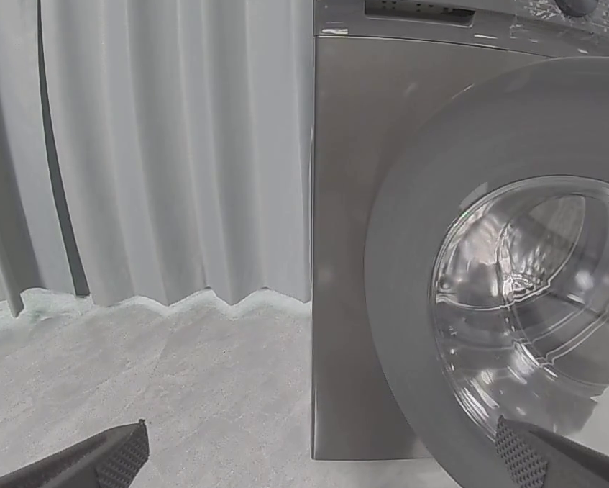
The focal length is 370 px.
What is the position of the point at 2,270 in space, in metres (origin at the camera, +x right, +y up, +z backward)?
(-0.869, -0.078, -0.904)

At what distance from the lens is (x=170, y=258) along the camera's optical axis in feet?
3.505

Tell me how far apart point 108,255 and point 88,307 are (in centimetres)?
21.7

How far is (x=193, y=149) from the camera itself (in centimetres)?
94.5

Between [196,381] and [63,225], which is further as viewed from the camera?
[63,225]

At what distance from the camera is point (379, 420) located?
599mm

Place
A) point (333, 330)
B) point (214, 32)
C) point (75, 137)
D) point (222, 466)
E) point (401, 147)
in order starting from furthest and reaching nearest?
point (75, 137), point (214, 32), point (222, 466), point (333, 330), point (401, 147)

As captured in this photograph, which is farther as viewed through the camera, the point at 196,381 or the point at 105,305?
the point at 105,305

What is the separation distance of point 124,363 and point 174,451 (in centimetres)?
32.7

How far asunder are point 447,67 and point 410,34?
0.179 feet

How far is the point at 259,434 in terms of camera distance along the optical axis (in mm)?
732

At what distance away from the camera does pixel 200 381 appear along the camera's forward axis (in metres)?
0.867

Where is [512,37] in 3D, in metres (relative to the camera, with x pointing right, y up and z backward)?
(0.229, 0.229, -0.347)

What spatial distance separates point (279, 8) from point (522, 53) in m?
0.639

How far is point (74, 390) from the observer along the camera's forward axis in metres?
0.808

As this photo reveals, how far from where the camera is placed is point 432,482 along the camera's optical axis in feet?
2.021

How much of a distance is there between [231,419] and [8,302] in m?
0.751

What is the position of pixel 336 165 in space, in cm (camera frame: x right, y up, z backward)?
(3.6, 9.0, -42.4)

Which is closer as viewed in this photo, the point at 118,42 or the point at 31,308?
the point at 118,42

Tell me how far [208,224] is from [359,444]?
684 mm

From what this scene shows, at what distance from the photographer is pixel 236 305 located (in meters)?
1.170

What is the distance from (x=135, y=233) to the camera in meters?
1.038

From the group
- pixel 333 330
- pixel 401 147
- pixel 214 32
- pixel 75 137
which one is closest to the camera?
pixel 401 147
